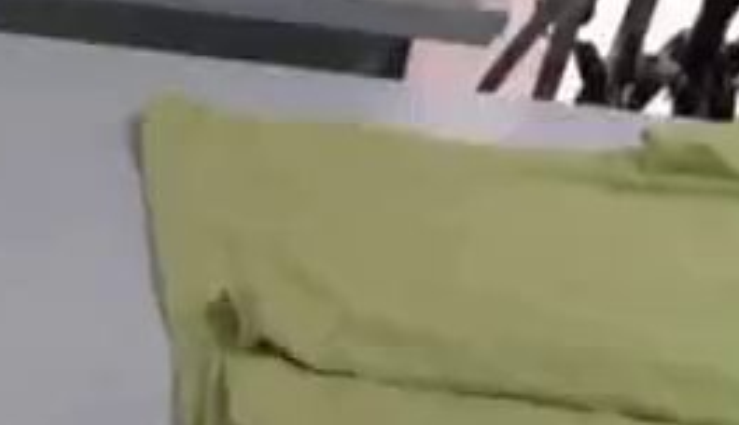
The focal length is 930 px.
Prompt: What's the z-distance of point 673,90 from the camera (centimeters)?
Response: 119.2 centimeters

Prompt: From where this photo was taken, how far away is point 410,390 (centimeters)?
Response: 29.2 centimeters

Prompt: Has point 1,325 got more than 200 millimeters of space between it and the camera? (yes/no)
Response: yes

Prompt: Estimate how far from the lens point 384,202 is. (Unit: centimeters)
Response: 40.6 centimeters

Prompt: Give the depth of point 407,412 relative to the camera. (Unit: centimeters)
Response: 27.9 centimeters

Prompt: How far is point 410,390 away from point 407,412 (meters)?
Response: 0.013 meters

